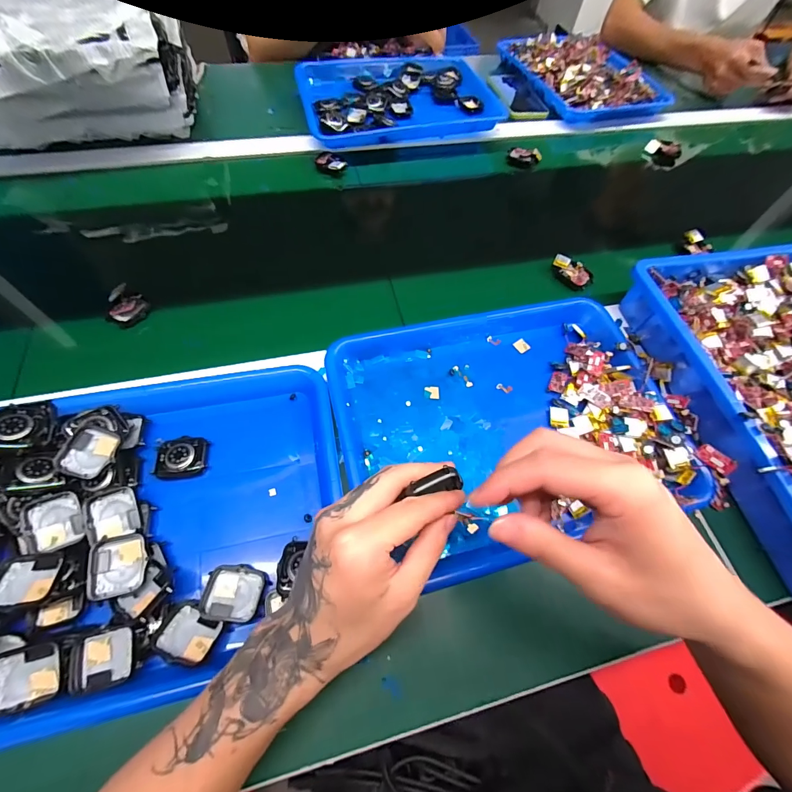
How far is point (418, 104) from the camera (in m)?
0.648
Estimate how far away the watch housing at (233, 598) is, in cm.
29.0
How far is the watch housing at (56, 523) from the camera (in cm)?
29.7
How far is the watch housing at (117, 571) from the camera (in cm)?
28.1
